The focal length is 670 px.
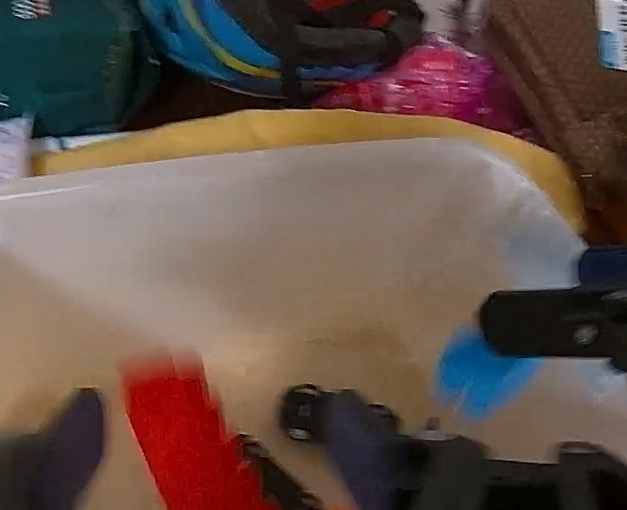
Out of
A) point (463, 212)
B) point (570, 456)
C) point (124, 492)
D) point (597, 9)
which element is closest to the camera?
point (570, 456)

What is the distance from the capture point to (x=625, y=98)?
0.43 metres

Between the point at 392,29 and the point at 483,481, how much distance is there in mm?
473

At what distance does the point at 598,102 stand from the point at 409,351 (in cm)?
22.1

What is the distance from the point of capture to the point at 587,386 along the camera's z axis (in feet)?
0.92

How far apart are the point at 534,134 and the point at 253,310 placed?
0.26 meters

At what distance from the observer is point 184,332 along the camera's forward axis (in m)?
0.33

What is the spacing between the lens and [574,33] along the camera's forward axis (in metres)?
0.46

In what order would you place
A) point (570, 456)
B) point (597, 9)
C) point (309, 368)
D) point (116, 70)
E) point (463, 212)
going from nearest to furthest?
point (570, 456), point (463, 212), point (309, 368), point (116, 70), point (597, 9)

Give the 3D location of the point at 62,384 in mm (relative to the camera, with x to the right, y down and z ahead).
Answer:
(-124, 65, 312)

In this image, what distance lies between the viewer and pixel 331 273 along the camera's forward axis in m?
0.34

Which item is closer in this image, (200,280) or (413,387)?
(200,280)

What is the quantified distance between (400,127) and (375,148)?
0.16 metres

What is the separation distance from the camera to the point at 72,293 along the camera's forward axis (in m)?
0.27

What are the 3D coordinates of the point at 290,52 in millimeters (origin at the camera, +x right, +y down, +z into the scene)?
(-14, -140, 447)

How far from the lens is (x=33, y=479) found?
0.266 ft

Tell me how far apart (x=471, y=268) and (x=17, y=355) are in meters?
0.23

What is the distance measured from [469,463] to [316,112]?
371mm

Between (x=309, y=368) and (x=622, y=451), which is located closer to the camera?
(x=622, y=451)

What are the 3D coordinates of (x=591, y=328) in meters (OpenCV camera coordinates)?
(0.074, 0.019, 0.165)

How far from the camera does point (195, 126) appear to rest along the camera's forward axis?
421mm

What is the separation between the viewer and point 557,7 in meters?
0.47

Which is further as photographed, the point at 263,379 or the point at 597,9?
the point at 597,9
